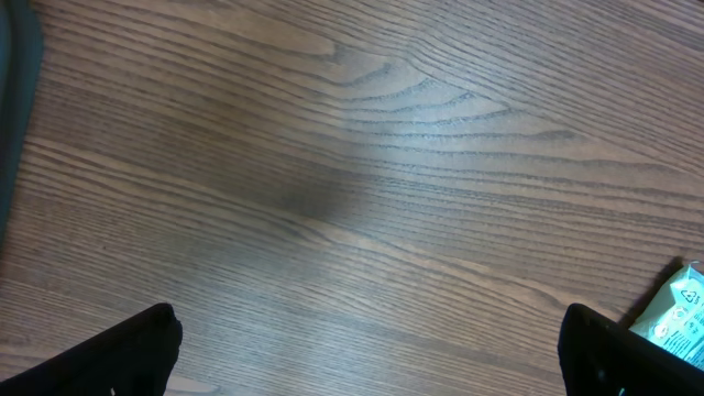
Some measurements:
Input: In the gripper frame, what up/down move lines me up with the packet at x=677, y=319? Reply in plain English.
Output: The up/down offset of the packet at x=677, y=319 from the tool axis, in the gripper frame, is 14.5 centimetres down.
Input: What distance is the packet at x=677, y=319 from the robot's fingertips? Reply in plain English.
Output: The gap between the jaw tips and the packet at x=677, y=319 is about 33.9 centimetres.
